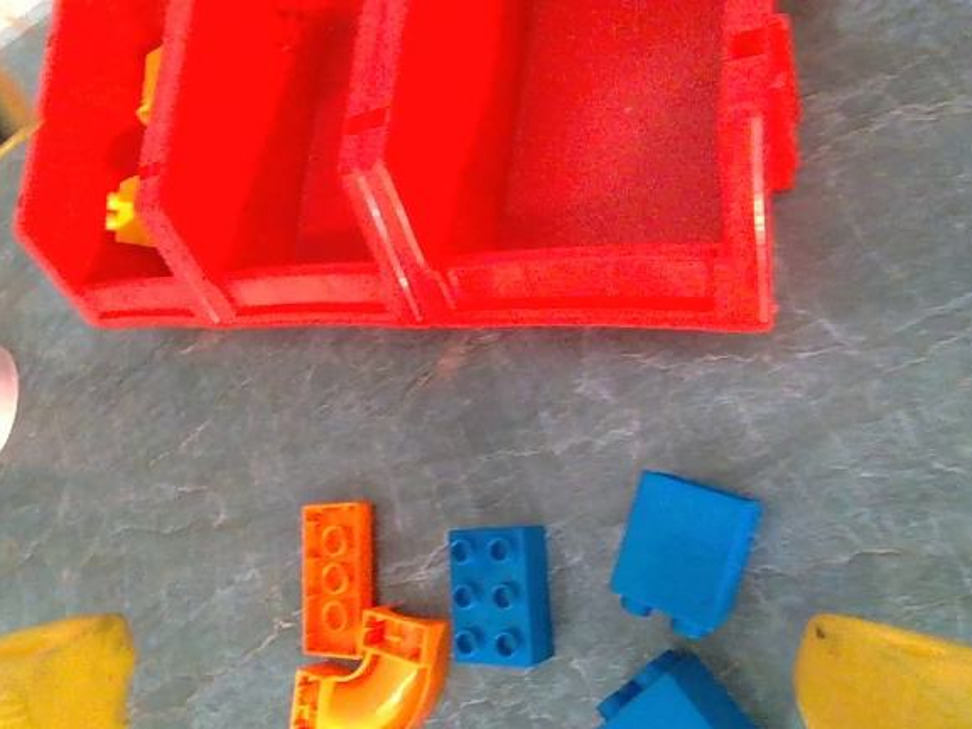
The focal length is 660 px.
If someone who confuses left with right were asked to point at the object on the left here, which would they point at, the blue brick at (496, 564) or the orange lego at (340, 569)?
the blue brick
To widen the gap between the orange lego at (340, 569) and the blue brick at (496, 564), which way in the picture should the orange lego at (340, 569) be slid, left or right?
left
